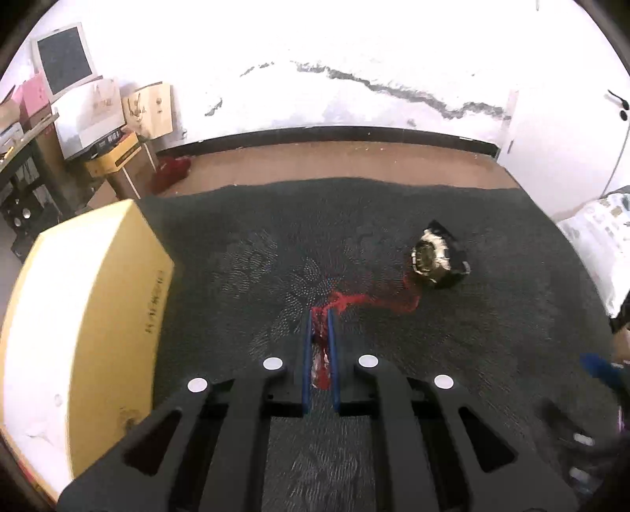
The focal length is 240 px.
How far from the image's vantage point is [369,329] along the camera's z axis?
0.723 feet

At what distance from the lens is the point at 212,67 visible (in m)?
0.956

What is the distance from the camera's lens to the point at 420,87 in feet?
3.572

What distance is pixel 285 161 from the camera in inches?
49.39

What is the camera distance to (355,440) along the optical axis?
0.155 metres

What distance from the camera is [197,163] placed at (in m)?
1.325

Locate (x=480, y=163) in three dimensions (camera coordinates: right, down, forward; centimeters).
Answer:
(114.0, -64.0, 130.6)

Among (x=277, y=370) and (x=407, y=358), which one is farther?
(x=407, y=358)

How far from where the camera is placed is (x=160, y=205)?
35.8cm

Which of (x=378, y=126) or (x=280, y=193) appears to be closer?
(x=280, y=193)

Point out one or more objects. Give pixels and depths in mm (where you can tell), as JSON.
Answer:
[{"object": "red cord", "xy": [368, 301]}, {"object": "black watch", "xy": [437, 256], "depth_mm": 219}, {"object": "dark patterned cloth", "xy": [244, 252], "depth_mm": 283}, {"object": "yellow box", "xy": [91, 315]}]

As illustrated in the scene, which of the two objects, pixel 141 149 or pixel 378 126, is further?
pixel 378 126

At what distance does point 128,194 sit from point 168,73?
76.0cm

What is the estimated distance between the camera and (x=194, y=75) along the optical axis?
0.969 m

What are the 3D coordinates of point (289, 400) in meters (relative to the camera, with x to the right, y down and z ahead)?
(-0.008, 0.044, 0.064)

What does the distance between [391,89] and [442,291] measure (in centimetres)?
137.5

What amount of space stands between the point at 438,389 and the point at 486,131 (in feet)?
6.265

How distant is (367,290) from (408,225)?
0.388 feet
